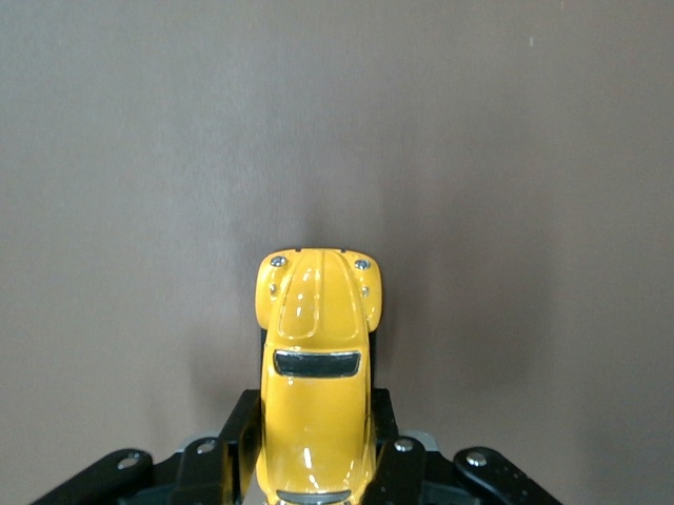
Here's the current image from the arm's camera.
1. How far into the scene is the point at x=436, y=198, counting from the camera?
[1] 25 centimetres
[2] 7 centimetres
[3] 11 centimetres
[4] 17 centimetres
4
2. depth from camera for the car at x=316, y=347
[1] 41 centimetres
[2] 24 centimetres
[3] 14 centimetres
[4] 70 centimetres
3
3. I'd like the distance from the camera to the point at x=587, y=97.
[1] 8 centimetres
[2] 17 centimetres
2
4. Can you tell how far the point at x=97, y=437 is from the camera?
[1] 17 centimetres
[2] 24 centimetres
1
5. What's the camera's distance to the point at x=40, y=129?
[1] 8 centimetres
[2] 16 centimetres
2
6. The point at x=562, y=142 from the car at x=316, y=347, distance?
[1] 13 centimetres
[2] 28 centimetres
1
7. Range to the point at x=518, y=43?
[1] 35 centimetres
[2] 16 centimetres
2
